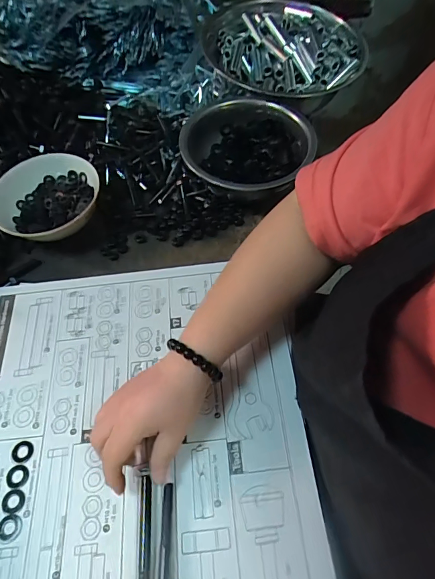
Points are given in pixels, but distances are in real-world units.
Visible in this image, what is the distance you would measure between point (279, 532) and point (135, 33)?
2.729 ft

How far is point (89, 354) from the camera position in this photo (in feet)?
1.366

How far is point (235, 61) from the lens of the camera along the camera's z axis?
63.9cm

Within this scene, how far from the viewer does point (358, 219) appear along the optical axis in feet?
0.983

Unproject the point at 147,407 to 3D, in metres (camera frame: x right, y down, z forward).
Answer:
(-0.057, 0.096, 0.318)

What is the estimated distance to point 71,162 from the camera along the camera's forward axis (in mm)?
544

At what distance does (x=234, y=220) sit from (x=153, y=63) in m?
0.410

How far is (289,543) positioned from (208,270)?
28.1 centimetres

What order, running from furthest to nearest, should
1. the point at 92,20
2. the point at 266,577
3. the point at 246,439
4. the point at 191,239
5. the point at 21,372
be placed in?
the point at 92,20
the point at 191,239
the point at 21,372
the point at 246,439
the point at 266,577

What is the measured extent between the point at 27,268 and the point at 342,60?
57.6 centimetres

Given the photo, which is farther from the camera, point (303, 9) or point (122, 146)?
point (303, 9)

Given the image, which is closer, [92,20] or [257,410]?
[257,410]

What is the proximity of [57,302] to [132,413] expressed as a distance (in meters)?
0.196

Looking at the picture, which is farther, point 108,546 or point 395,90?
point 395,90

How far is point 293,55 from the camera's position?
0.630m

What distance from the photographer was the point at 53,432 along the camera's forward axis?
1.232 ft

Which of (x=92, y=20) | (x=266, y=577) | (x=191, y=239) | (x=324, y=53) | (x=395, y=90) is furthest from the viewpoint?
(x=395, y=90)

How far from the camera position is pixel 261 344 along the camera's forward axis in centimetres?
40.2

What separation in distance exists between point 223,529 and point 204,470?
0.157 feet

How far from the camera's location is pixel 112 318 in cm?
43.7

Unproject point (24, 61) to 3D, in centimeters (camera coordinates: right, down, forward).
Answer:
(-28.8, -34.2, 58.8)

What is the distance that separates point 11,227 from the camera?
1.688 ft

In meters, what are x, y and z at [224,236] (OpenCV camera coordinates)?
(0.009, -0.070, 0.519)
